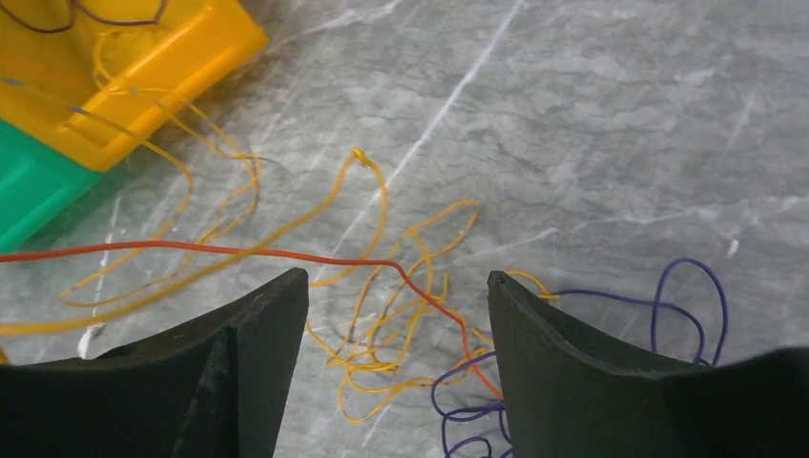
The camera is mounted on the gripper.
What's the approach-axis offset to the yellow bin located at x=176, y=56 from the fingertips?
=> Approximately 4.4 inches.
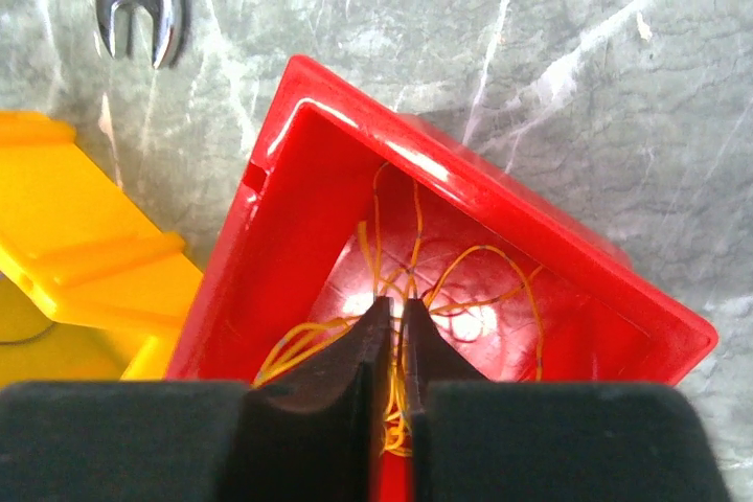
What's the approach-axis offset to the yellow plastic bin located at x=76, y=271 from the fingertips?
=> Approximately 1.2 inches.
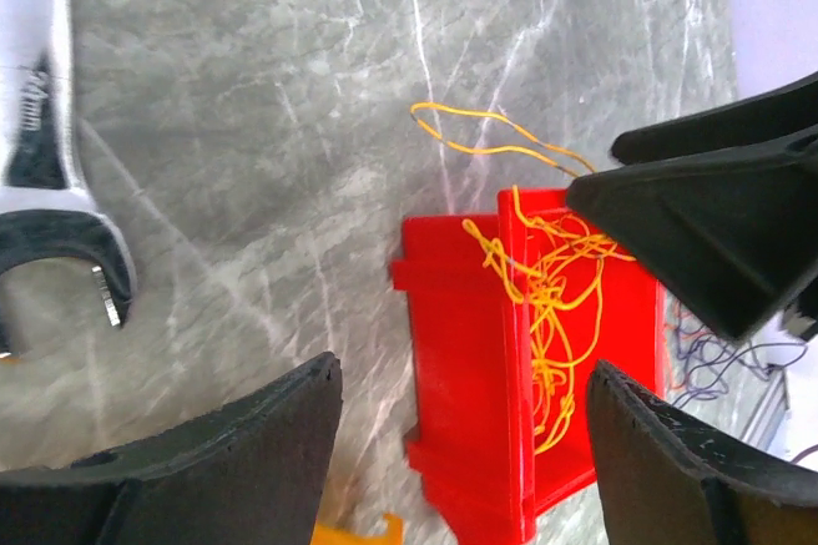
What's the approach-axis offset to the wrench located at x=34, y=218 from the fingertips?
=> Approximately 1.3 inches.
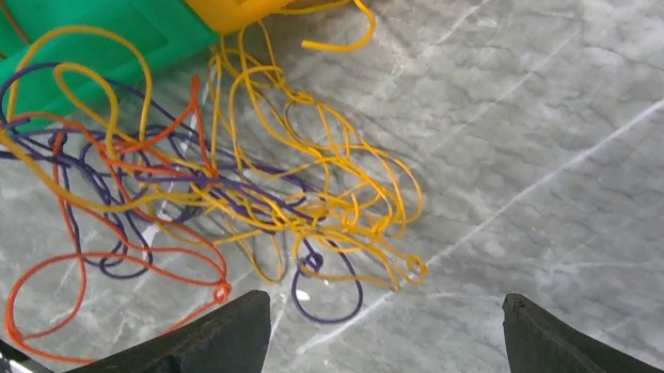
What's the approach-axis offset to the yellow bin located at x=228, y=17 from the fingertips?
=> Approximately 3.6 inches.
